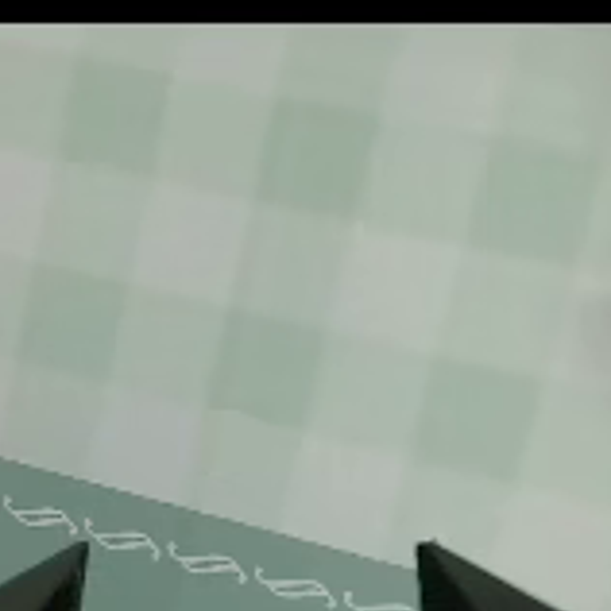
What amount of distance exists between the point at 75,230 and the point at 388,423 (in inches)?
5.61

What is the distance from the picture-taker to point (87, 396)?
13.58 inches

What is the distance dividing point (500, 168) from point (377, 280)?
58mm

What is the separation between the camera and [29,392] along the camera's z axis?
0.348 meters

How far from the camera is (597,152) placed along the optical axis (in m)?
0.324

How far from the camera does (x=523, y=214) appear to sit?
32.7cm

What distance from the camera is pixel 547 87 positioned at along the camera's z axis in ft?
1.071

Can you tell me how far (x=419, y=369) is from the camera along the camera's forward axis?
0.330m

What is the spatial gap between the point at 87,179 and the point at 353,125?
0.341 ft

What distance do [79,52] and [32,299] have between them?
0.317 feet

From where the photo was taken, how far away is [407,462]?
330mm

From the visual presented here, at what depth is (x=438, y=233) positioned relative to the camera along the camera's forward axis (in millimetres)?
330

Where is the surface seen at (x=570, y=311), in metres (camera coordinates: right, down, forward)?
(0.094, 0.003, 0.325)

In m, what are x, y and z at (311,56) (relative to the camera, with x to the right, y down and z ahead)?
(0.002, -0.091, 0.336)

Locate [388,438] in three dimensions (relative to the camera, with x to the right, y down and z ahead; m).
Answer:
(0.031, 0.050, 0.331)

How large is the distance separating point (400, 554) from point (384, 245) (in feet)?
0.381

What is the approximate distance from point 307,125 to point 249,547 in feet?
0.526

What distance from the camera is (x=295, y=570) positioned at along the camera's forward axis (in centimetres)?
33.3
